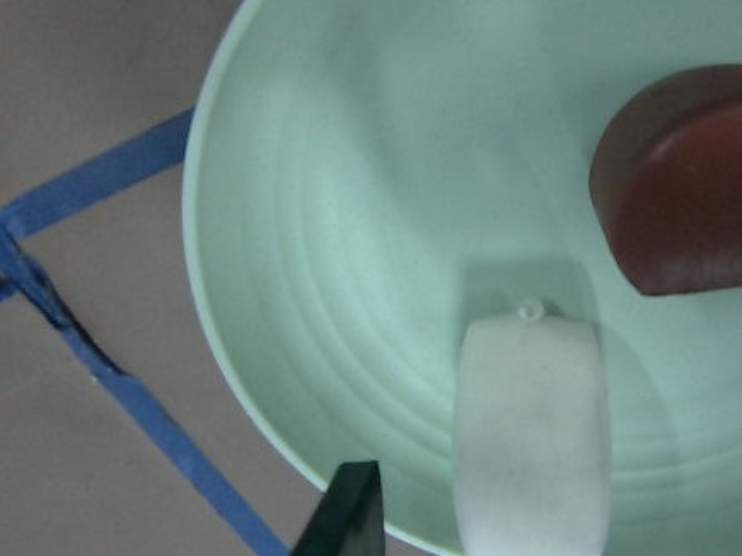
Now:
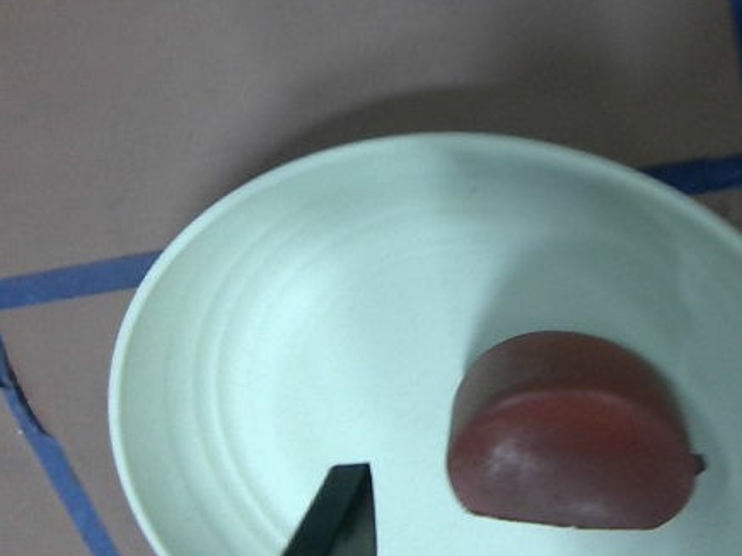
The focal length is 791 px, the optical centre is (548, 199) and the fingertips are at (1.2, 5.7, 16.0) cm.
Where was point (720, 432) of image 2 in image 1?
out of view
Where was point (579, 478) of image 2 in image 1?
out of view
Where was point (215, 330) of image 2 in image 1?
[290, 183]
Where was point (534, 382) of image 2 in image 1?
[683, 115]
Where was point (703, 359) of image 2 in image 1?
out of view
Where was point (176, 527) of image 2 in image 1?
[304, 427]
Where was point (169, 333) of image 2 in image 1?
[237, 196]
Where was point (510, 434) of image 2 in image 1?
[673, 182]
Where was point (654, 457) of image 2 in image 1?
out of view
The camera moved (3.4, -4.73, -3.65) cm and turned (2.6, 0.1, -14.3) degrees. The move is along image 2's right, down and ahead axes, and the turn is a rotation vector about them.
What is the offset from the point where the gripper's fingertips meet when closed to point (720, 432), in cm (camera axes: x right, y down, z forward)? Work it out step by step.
Match in image 1: out of view, so can't triangulate
Depth by eye ~ 22.3 cm
Right of the camera = (x - centre x) * depth / focal length = (720 - 548) * 22.3 / 791 = 4.8 cm
Down from the camera = (y - centre y) * depth / focal length = (432 - 199) * 22.3 / 791 = 6.6 cm
From the fingertips = (right, down, depth) - fingertips = (4.8, 6.6, 22.3) - (1.2, 5.7, 16.0) = (3.6, 0.9, 6.3) cm
Between the fingers? no
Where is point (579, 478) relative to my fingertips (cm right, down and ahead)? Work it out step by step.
Match in image 1: out of view, so can't triangulate
Depth by eye ~ 19.0 cm
Right of the camera = (x - centre x) * depth / focal length = (579 - 548) * 19.0 / 791 = 0.7 cm
Down from the camera = (y - centre y) * depth / focal length = (478 - 199) * 19.0 / 791 = 6.7 cm
From the fingertips = (right, down, depth) - fingertips = (0.7, 6.7, 19.0) - (1.2, 5.7, 16.0) = (-0.5, 1.0, 3.0) cm
Between the fingers? no
